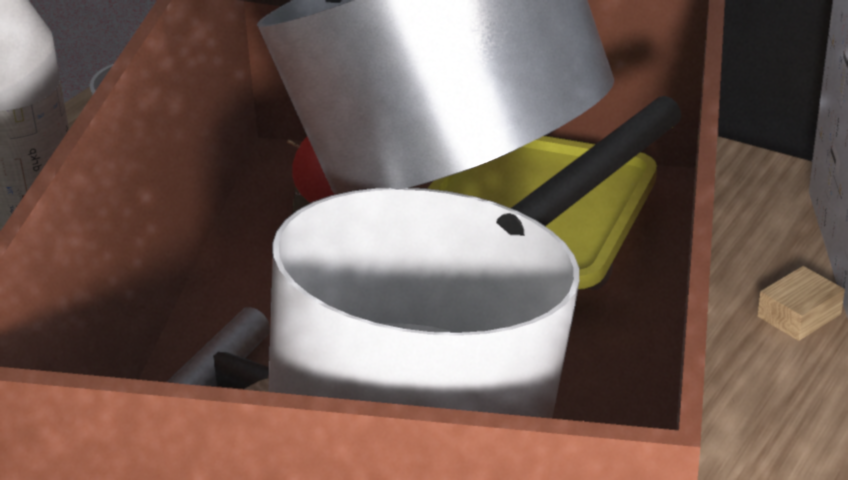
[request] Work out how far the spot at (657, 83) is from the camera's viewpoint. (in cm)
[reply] Roughly 132.6 cm.
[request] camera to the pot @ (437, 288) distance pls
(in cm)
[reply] That's 100.1 cm.
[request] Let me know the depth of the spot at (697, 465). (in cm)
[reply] The depth is 77.2 cm.
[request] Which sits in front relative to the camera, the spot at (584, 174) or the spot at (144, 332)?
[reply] Closer: the spot at (584, 174)
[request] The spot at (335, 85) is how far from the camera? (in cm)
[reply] The spot at (335, 85) sits about 95.9 cm away.
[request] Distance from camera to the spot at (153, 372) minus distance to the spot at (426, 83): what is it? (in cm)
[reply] Around 22.5 cm deeper.
